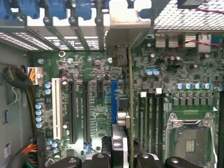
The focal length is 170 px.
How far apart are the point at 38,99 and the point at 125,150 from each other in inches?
6.72

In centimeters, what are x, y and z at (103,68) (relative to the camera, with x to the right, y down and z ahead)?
(-1.2, -2.2, 24.2)

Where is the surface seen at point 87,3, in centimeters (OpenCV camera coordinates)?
(-1.8, -5.8, 12.2)

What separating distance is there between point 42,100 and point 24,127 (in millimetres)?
43

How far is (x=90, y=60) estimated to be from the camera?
242 mm

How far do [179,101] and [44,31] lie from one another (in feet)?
0.65

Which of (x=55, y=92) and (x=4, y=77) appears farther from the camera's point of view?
(x=55, y=92)

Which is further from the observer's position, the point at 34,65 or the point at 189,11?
the point at 34,65

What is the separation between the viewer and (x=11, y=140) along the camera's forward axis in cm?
19.1

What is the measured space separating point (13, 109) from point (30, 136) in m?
0.06

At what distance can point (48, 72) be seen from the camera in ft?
0.78

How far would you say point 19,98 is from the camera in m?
0.20

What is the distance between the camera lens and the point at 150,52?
244mm

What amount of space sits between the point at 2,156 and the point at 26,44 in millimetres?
127

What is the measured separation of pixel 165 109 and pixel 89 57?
136mm

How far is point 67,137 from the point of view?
0.24 metres

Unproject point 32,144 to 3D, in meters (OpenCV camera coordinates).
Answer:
(-0.105, 0.080, 0.212)

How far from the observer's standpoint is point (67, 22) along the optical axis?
134 mm

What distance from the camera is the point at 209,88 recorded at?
24.9 centimetres

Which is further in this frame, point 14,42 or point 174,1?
point 14,42

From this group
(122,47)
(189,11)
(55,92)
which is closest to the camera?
(122,47)

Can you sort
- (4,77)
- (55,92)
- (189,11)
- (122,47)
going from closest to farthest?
(122,47) → (189,11) → (4,77) → (55,92)

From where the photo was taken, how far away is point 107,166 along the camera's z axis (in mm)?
90
